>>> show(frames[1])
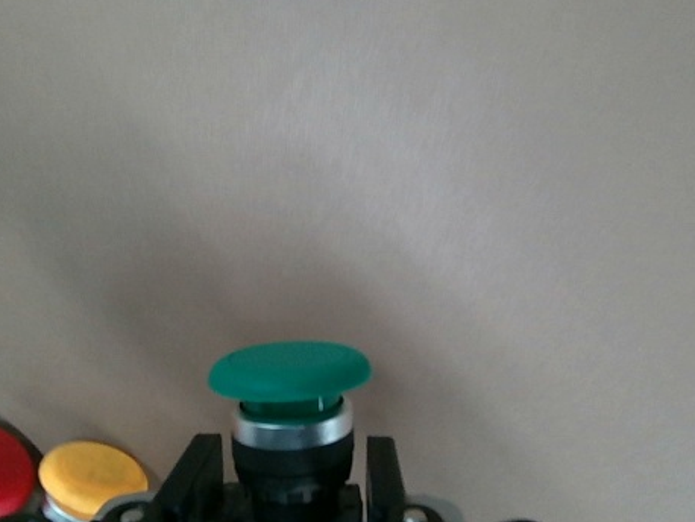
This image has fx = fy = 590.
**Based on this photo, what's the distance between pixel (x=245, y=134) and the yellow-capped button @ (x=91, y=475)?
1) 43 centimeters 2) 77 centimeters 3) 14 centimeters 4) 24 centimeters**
3) 14 centimeters

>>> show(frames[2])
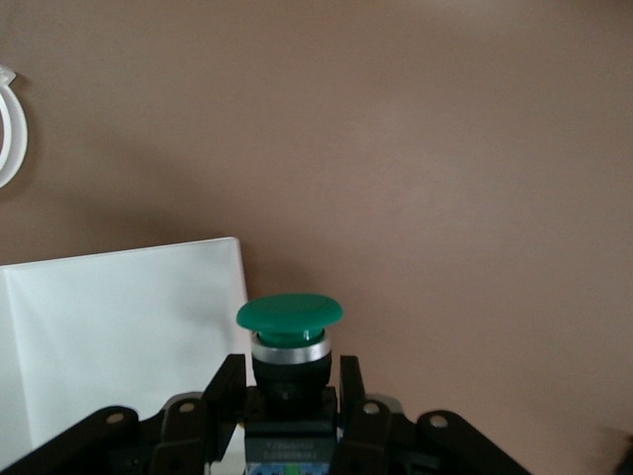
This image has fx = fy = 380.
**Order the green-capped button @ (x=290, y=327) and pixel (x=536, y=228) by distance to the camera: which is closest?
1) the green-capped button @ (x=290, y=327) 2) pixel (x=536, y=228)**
1) the green-capped button @ (x=290, y=327)

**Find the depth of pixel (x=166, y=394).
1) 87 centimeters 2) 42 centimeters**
2) 42 centimeters

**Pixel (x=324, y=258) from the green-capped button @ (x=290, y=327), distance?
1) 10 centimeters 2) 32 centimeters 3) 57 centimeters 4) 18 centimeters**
2) 32 centimeters

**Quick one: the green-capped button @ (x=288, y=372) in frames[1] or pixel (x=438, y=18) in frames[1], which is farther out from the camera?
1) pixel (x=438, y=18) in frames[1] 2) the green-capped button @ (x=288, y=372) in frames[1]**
1) pixel (x=438, y=18) in frames[1]

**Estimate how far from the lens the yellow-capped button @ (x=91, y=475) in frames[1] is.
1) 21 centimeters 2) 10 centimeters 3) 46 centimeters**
1) 21 centimeters

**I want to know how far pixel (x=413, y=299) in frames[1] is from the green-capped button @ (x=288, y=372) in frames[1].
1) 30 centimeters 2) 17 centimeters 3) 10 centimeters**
3) 10 centimeters

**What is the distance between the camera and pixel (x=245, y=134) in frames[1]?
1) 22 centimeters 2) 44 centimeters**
1) 22 centimeters

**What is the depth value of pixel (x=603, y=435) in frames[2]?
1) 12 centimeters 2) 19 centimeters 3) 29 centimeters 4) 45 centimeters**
4) 45 centimeters

